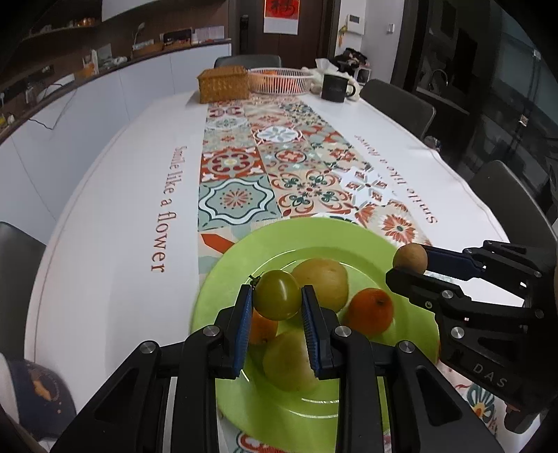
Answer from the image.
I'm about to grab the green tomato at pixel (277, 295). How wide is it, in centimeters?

approximately 2.5 centimeters

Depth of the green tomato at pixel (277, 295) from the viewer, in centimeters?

approximately 10.4 centimeters

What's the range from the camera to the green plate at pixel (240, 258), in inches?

approximately 7.5 inches

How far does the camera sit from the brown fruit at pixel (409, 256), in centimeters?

approximately 11.4 centimeters

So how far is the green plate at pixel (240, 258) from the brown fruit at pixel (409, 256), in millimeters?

approximately 138 millimeters

